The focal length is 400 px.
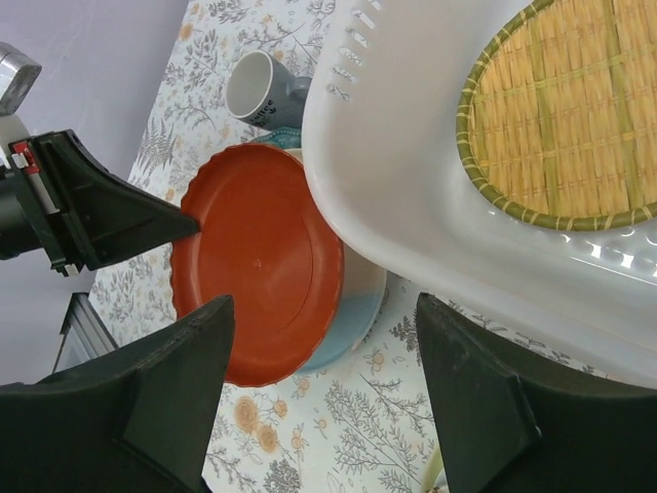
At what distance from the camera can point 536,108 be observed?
0.964 ft

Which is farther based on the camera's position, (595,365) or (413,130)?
(413,130)

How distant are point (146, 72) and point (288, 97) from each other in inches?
17.61

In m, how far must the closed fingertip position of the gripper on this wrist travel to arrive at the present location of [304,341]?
0.11

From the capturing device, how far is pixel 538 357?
0.291 feet

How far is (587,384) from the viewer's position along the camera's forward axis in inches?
2.75

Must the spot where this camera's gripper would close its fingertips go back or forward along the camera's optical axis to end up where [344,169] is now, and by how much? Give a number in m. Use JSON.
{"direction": "forward", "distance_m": 0.100}

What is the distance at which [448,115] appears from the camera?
0.32 metres

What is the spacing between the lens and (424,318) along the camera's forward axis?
5.39 inches

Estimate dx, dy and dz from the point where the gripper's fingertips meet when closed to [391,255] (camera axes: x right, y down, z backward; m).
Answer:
(0.034, -0.017, -0.058)

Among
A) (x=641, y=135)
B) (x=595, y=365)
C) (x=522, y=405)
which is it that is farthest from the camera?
(x=641, y=135)

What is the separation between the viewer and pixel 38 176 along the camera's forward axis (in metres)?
0.27

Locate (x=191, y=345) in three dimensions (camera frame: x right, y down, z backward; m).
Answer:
(-0.034, 0.024, -0.101)

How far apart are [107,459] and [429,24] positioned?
30.9 cm

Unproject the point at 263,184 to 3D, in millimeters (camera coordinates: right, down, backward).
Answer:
(-47, -48, -290)

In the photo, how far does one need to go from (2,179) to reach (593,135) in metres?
0.40

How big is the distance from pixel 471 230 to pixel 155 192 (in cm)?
51.8

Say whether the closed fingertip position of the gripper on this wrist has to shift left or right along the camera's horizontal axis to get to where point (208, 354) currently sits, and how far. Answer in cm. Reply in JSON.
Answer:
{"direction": "left", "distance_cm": 3.3}

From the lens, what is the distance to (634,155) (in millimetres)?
253

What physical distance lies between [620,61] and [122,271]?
710 millimetres

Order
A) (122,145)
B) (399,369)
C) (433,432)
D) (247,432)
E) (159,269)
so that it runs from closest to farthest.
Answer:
1. (433,432)
2. (399,369)
3. (247,432)
4. (159,269)
5. (122,145)

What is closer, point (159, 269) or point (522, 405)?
point (522, 405)

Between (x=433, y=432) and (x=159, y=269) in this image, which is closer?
(x=433, y=432)

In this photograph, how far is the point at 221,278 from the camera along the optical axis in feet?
1.04

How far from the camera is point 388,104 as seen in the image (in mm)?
276

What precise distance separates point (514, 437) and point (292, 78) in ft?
1.26

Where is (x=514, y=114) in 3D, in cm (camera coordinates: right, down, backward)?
(14.0, -10.3, -30.1)
